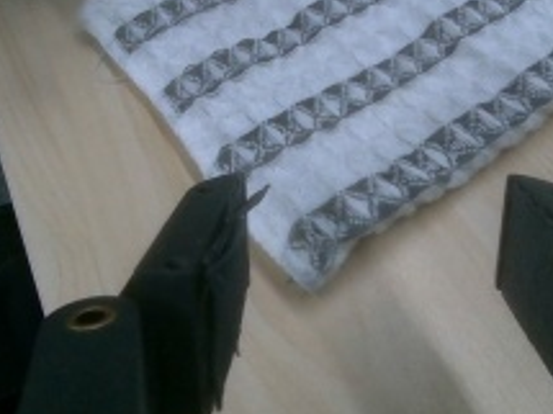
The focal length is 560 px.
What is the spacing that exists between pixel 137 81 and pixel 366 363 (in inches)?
4.59

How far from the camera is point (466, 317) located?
0.447 ft

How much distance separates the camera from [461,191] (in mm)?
155

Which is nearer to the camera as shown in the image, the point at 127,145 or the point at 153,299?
the point at 153,299

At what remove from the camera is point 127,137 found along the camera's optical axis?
0.179 m

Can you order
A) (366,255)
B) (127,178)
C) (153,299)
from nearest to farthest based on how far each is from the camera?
1. (153,299)
2. (366,255)
3. (127,178)

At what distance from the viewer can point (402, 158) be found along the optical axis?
154 millimetres

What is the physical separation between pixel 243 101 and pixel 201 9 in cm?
4.6

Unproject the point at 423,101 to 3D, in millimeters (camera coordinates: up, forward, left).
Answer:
(32, 167, -45)

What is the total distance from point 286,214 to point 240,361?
39 millimetres

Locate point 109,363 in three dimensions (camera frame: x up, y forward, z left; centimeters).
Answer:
(-1.6, 6.1, 1.7)

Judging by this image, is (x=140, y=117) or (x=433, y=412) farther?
(x=140, y=117)

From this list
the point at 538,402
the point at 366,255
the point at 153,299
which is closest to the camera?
the point at 153,299

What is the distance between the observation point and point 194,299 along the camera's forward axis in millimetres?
69

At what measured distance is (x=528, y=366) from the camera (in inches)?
5.05

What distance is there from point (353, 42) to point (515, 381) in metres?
0.117

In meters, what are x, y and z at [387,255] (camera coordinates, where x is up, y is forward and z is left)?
(-0.013, 0.147, -0.029)

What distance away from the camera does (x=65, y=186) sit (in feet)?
0.565

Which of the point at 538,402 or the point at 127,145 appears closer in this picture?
the point at 538,402

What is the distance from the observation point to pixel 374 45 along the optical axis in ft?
0.603

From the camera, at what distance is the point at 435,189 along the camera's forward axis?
152mm

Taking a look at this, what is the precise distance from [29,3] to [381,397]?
194 mm

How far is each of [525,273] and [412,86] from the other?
9.6 centimetres
